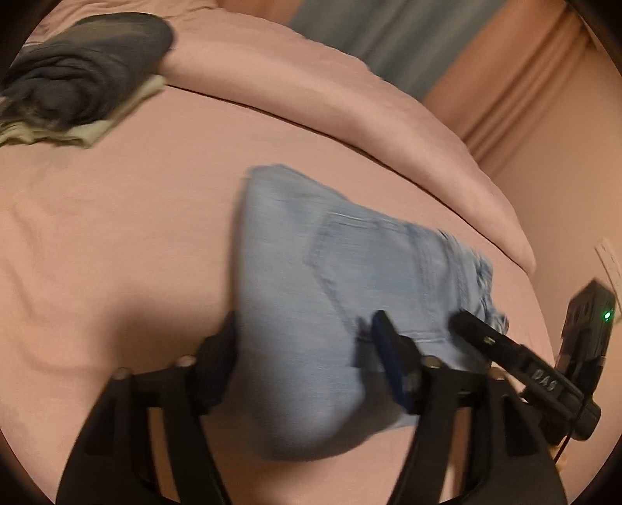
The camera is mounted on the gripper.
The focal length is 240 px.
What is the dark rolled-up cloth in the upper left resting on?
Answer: It is resting on a pale greenish folded cloth on the pink bedding.
How far back from the lens is the folded pants @ column 311, row 280?
Answer: 0.139 m
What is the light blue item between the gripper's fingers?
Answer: It is a folded piece of denim clothing, probably a pair of jeans.
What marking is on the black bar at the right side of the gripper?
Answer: It has light-coloured lettering that looks like "DAS".
